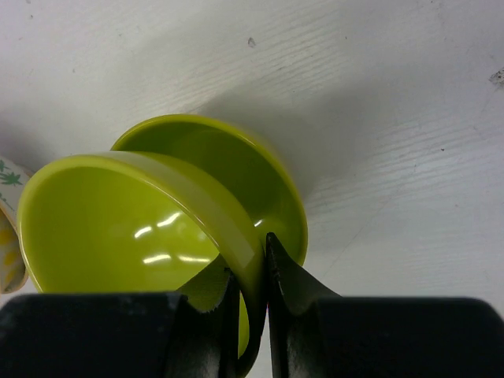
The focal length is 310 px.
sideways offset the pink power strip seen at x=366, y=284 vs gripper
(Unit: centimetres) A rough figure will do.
Not in frame
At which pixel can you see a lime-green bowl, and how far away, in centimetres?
x=118, y=228, 16 cm
